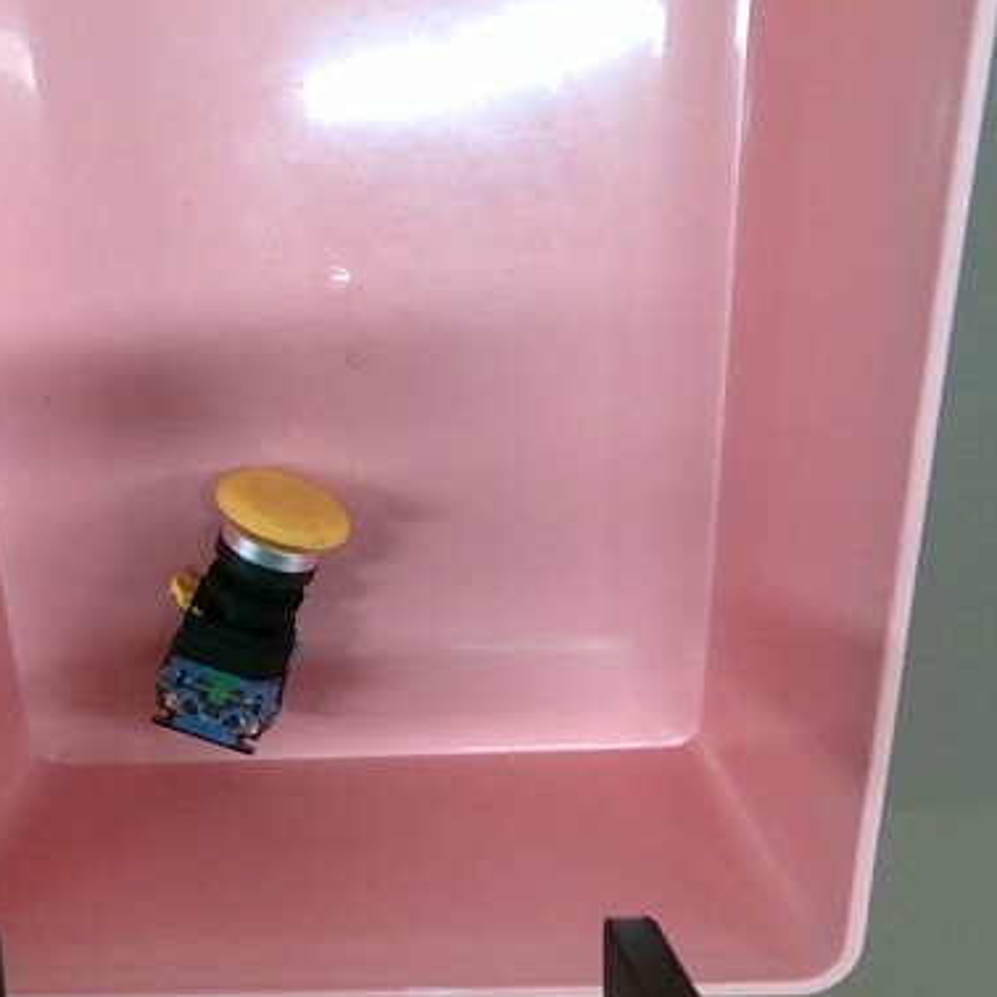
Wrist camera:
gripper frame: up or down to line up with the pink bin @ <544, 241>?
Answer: up
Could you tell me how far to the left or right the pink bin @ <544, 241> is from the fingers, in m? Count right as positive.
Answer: +0.059
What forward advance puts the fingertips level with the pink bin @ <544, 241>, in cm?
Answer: 13.0
